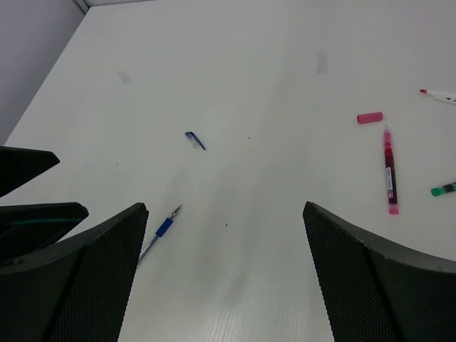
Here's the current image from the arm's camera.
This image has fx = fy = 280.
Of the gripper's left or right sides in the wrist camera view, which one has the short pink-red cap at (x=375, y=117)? right
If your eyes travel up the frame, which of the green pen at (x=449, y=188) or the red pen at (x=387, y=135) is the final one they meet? the red pen
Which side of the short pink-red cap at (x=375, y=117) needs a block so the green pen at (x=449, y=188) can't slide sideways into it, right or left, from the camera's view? right
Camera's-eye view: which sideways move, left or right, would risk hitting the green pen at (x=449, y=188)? right
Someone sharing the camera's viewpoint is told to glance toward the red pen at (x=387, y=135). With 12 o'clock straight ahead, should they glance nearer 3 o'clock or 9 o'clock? 3 o'clock
